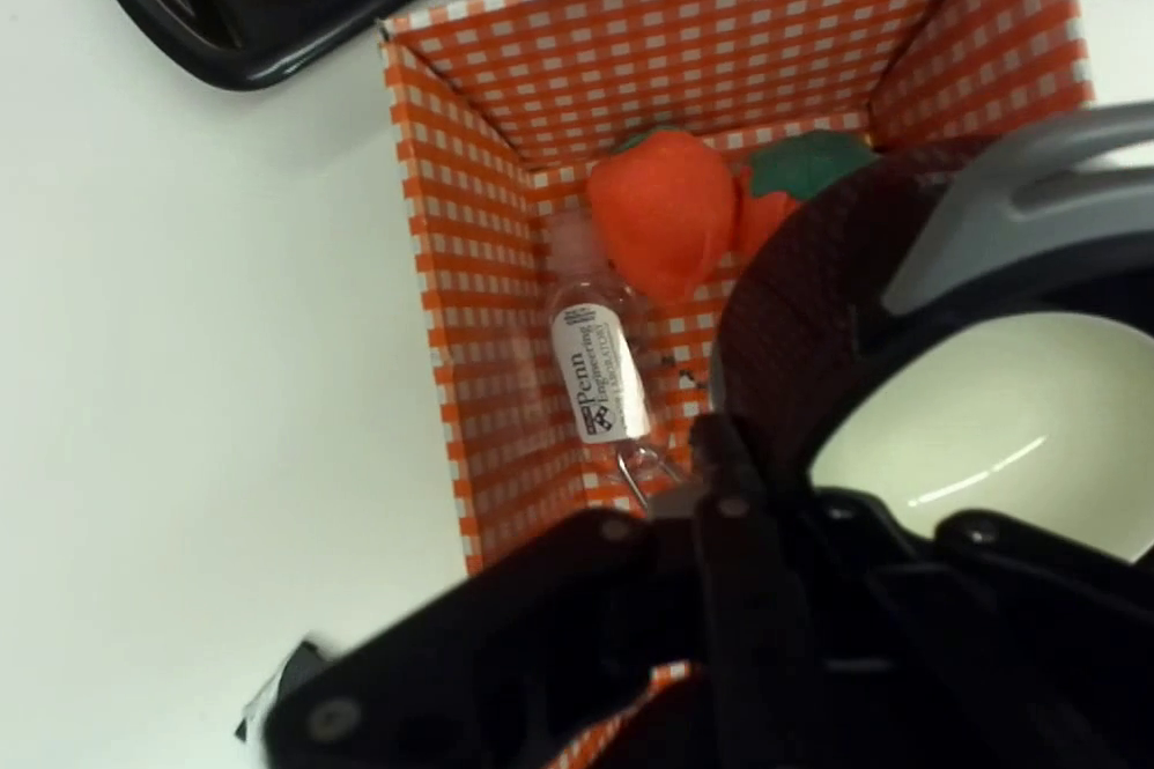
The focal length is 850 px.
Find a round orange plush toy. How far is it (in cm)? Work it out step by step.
Pixel: (663, 191)
Endpoints: (632, 147), (705, 277)
Size in pixels = sqrt((705 - 632)**2 + (277 - 147)**2) = 149 px
Physical size ~ 5.2 cm
Depth = focal length * physical size / size in pixels = 850 * 5.2 / 149 = 29.7 cm
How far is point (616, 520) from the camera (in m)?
0.121
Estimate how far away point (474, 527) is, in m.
0.228
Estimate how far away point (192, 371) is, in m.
0.349
